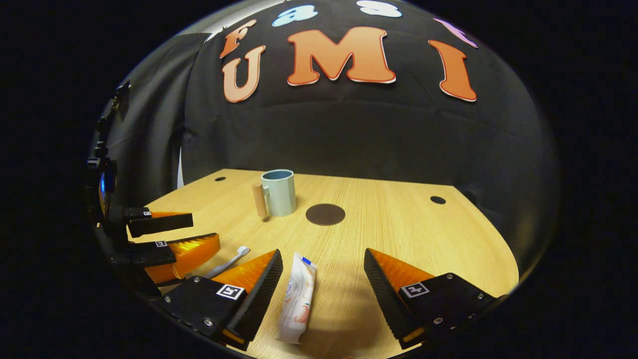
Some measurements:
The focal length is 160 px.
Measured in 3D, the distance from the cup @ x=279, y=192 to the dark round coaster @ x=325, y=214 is 11.8cm.
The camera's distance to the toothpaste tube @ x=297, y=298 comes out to 14.5cm.
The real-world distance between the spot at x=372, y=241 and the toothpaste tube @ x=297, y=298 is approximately 17.2cm.
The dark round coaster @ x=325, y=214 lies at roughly 35.6cm from the camera.
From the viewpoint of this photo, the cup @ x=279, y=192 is 32.5cm away.
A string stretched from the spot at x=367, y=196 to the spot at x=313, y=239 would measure 22.5cm.
